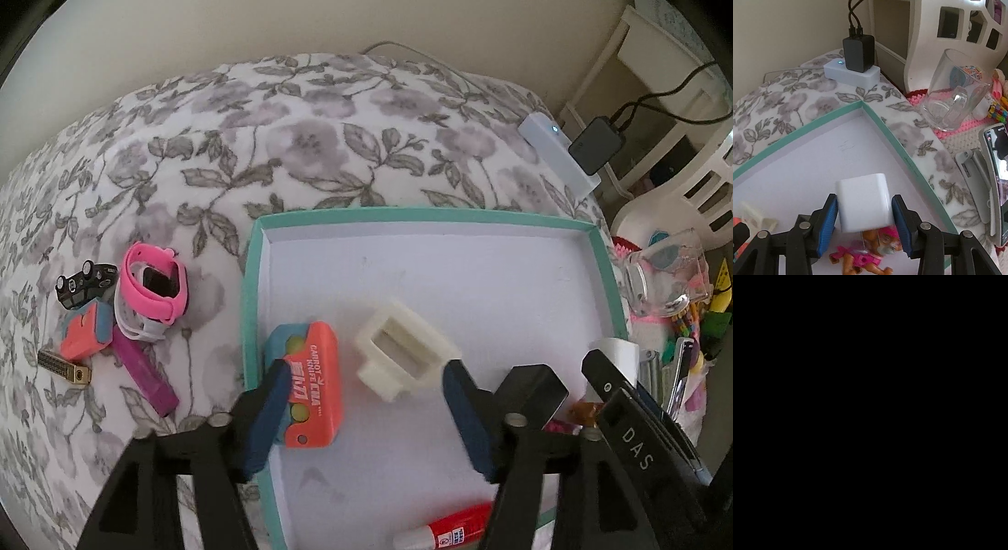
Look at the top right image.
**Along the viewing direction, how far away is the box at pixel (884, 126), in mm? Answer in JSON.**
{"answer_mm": 178}

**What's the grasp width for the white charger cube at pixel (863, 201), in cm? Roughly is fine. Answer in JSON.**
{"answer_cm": 4}

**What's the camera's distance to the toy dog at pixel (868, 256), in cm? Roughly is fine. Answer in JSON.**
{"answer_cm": 12}

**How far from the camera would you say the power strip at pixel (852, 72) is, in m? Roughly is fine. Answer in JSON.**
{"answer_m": 0.24}

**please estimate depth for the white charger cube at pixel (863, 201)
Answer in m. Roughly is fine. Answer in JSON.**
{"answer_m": 0.11}

